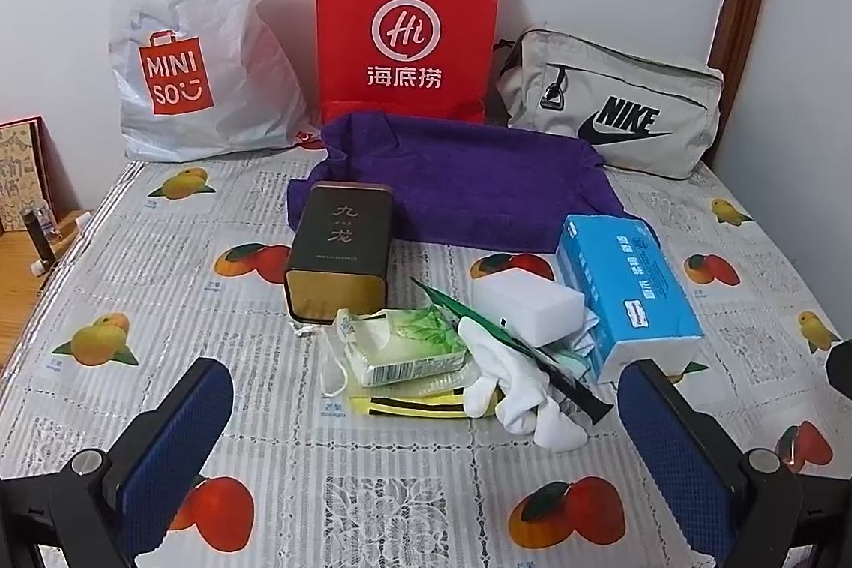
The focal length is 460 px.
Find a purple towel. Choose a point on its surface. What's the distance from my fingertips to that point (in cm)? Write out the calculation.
Where the fingertips would meet: at (425, 350), depth ≈ 13.1 cm
Purple towel: at (473, 185), depth ≈ 55.2 cm
Forward = object depth - fingertip depth = 55.2 - 13.1 = 42.1 cm
Right of the fingertips ≈ 5.7 cm
Down from the fingertips ≈ -8.9 cm
Distance = √(forward² + right² + down²) = √(42.1² + 5.7² + (-8.9)²) = 43.4 cm
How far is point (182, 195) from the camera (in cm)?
49.0
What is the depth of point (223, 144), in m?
0.530
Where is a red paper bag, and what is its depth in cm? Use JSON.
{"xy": [406, 9], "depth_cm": 52.2}
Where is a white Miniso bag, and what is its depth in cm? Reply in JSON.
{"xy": [207, 83], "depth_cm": 46.5}
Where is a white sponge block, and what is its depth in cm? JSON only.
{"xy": [519, 300], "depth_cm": 32.7}
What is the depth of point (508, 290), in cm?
34.6
